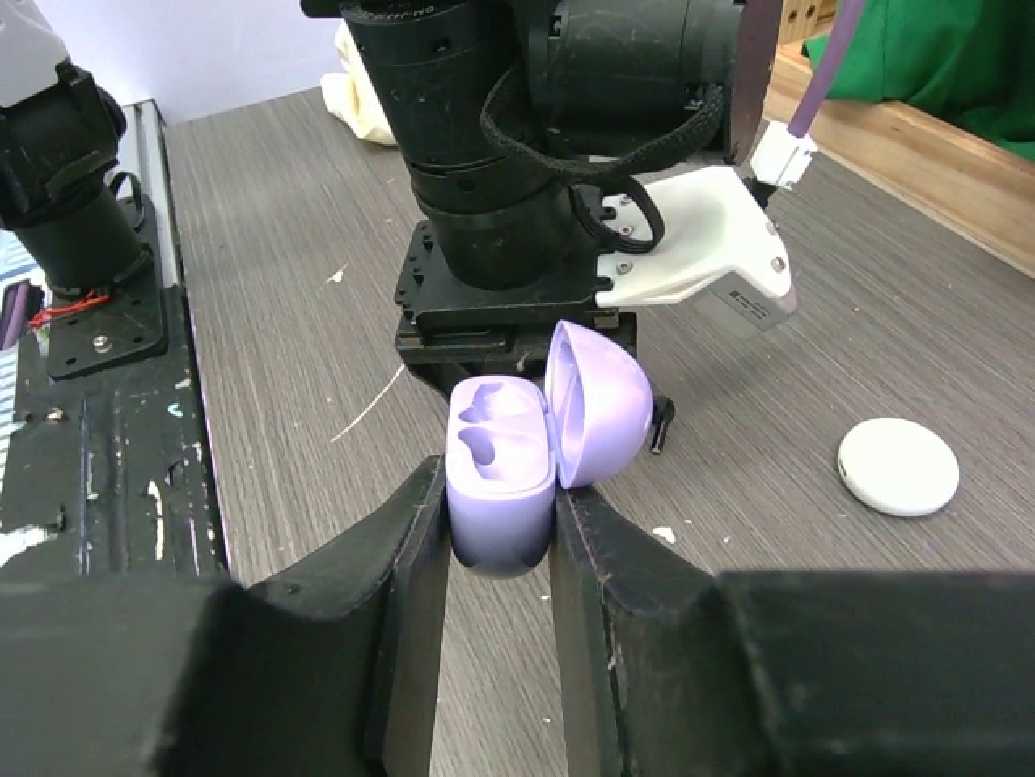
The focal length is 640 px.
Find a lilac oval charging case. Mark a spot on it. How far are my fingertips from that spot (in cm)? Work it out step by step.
Where the fingertips would meet: at (499, 472), depth ≈ 14.9 cm
Lilac oval charging case: at (519, 441), depth ≈ 12.3 cm
Forward = object depth - fingertip depth = 12.3 - 14.9 = -2.6 cm
Right of the fingertips ≈ 0.4 cm
Down from the fingertips ≈ -0.9 cm
Straight-line distance = √(forward² + right² + down²) = √((-2.6)² + 0.4² + (-0.9)²) = 2.8 cm
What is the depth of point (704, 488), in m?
0.305
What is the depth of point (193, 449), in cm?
34.5
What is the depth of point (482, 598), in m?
0.278
